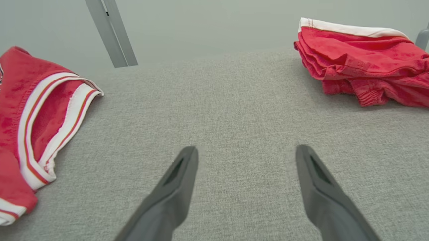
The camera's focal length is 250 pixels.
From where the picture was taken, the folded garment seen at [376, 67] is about 0.232m away.
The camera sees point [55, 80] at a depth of 0.315m.
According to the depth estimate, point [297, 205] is 0.179m from the camera.
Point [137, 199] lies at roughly 0.205m from the camera.
